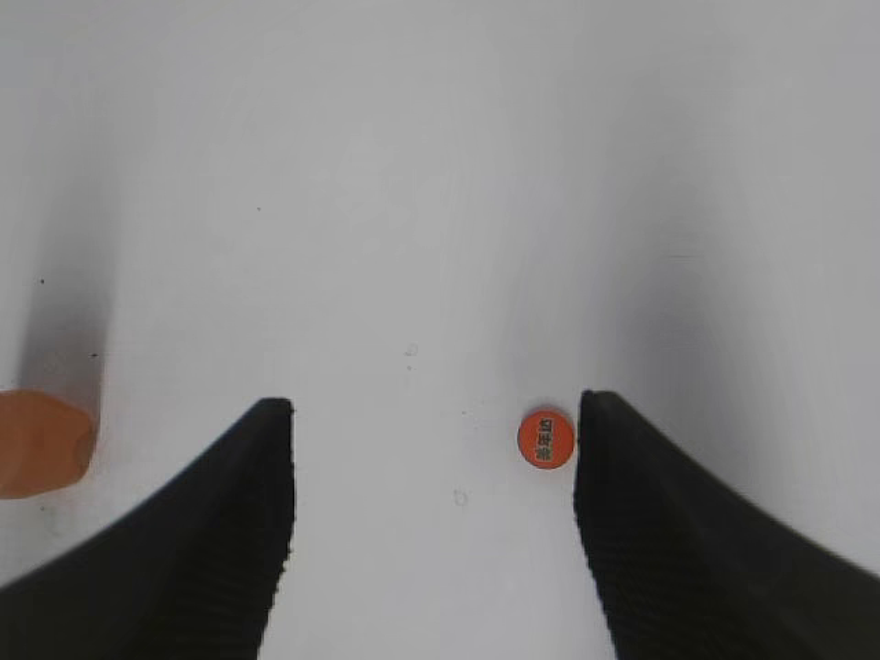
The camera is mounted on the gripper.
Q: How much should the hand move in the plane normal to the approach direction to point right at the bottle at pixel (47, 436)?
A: It's 20.8 cm left and 14.5 cm down.
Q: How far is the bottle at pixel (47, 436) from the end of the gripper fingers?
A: I estimate 33.1 cm.
